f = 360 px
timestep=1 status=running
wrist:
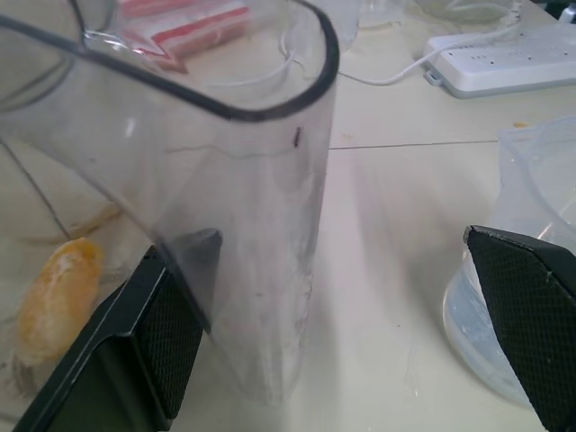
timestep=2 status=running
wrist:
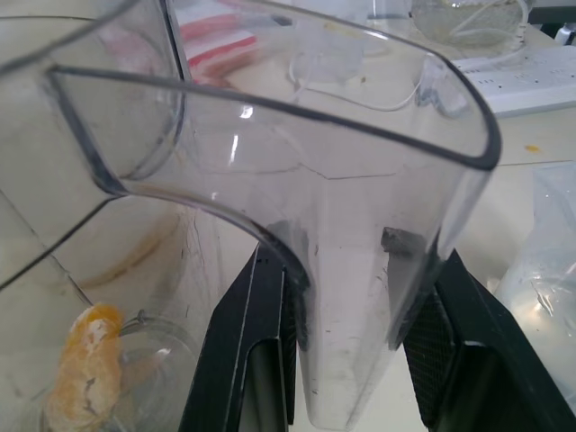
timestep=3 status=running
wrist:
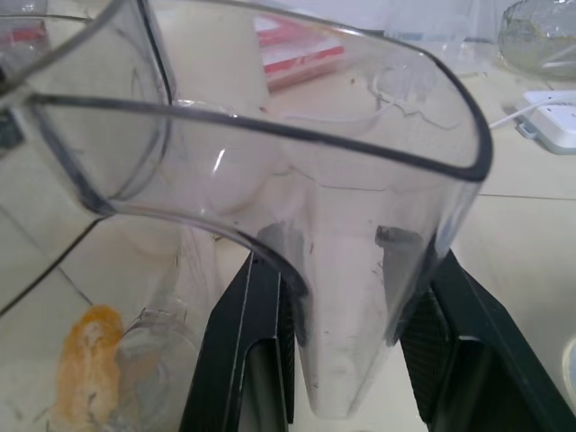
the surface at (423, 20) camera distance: 41.2 centimetres
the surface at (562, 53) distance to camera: 46.3 centimetres
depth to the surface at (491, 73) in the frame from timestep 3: 48.7 centimetres
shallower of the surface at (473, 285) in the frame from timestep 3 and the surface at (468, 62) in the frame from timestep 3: The surface at (473, 285) in the frame from timestep 3
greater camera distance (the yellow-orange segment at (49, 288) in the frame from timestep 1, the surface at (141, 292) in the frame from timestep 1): The yellow-orange segment at (49, 288) in the frame from timestep 1
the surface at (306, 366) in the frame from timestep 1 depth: 17.9 centimetres
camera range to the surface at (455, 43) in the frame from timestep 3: 45.2 centimetres
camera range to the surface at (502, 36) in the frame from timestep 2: 45.2 centimetres
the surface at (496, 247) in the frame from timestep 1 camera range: 8.5 centimetres
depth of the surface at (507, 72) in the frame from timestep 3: 48.2 centimetres
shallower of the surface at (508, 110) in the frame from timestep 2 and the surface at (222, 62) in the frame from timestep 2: The surface at (508, 110) in the frame from timestep 2
